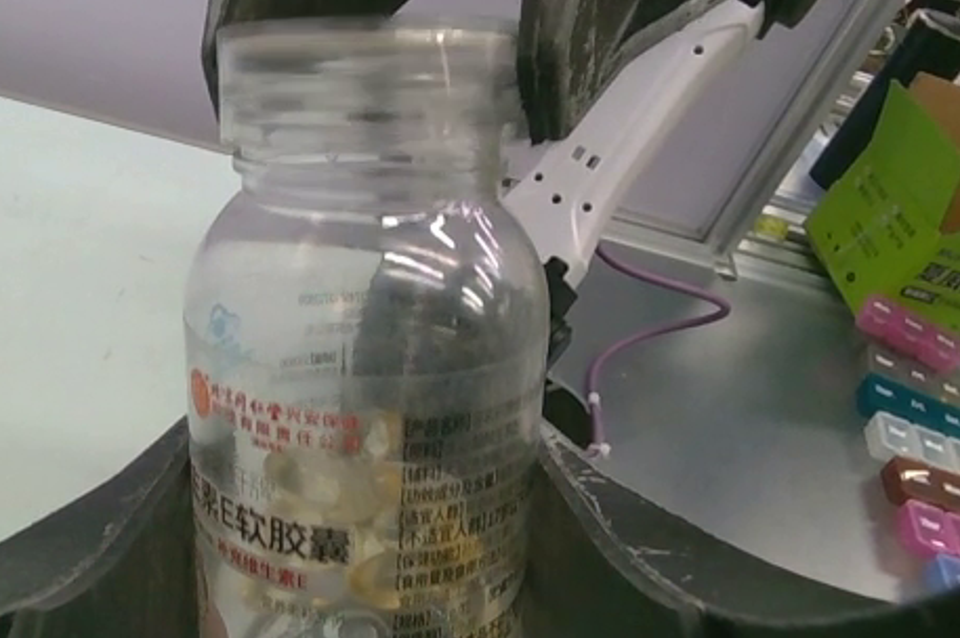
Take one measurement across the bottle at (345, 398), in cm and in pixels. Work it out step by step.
Physical size ≈ 4.9 cm
Opposite edges: (190, 398), (538, 398)
Size in the image = 538 − 190 = 348 px
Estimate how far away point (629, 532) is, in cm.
9.2
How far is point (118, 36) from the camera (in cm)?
76.7
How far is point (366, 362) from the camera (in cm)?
10.1
